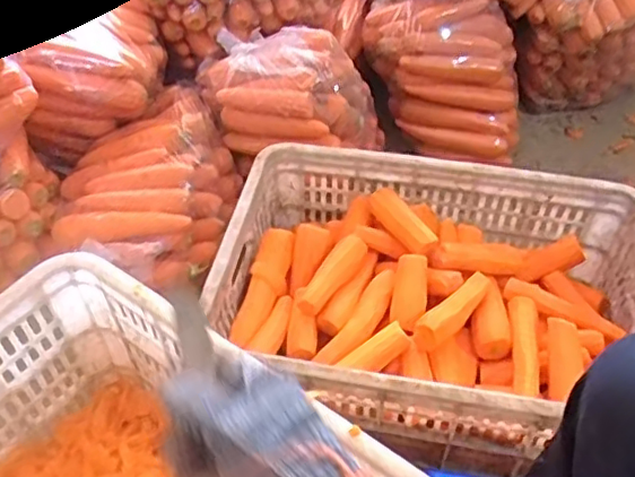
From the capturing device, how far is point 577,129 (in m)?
1.51

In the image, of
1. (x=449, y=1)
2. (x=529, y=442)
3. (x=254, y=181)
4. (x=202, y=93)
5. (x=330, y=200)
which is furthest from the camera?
(x=449, y=1)

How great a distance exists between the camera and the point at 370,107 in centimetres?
121.2

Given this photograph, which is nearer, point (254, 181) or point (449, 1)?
point (254, 181)

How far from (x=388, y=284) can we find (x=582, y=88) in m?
0.88

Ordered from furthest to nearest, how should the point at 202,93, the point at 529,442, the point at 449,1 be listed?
the point at 449,1 > the point at 202,93 > the point at 529,442

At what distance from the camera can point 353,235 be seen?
0.91m

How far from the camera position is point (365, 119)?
3.870ft

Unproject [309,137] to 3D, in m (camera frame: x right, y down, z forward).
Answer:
(-0.014, -0.168, 1.081)

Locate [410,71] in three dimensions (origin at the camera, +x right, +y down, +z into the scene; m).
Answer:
(0.178, -0.319, 1.248)

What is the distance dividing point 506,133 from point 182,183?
66.2 centimetres

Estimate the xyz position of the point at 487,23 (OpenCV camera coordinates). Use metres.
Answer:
(0.335, -0.424, 1.286)

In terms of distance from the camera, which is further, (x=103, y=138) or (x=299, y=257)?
(x=103, y=138)

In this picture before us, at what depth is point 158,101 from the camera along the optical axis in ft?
3.72

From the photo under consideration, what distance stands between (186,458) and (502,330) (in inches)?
22.82

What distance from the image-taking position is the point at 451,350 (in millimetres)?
815

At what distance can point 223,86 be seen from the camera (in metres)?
1.06

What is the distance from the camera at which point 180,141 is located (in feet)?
3.37

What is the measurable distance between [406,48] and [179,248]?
581 millimetres

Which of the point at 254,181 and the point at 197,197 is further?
the point at 197,197

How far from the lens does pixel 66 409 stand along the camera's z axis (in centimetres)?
87.0

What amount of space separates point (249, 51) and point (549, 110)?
80.0cm

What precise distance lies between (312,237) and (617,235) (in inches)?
17.00
